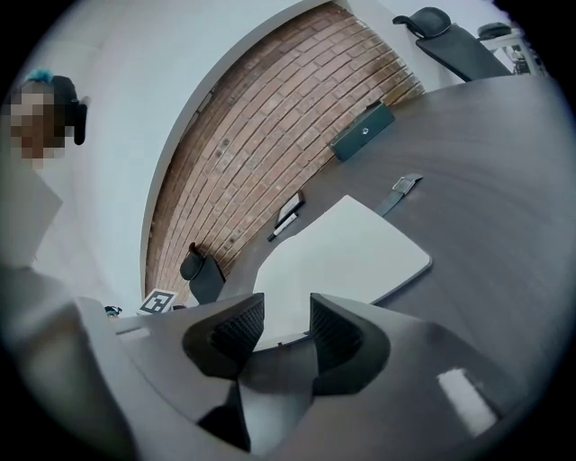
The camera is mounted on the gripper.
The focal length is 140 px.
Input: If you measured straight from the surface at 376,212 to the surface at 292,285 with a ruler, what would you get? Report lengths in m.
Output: 0.170 m
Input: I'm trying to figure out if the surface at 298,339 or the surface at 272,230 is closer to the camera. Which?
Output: the surface at 298,339
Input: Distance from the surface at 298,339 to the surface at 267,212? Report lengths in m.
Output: 0.662 m
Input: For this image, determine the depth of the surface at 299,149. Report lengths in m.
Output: 0.587 m
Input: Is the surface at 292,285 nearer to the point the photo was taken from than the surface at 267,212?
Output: yes
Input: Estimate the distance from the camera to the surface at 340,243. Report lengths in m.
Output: 0.194 m
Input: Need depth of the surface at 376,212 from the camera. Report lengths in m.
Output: 0.175 m
